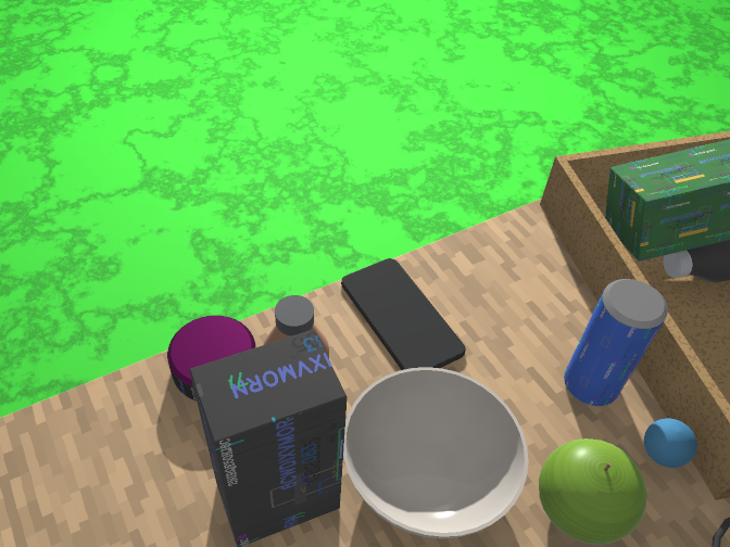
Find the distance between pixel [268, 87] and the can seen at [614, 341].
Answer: 80.8 inches
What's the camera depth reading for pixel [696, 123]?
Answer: 96.7 inches
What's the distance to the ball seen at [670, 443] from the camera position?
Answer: 25.5 inches
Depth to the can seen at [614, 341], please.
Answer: 24.9 inches
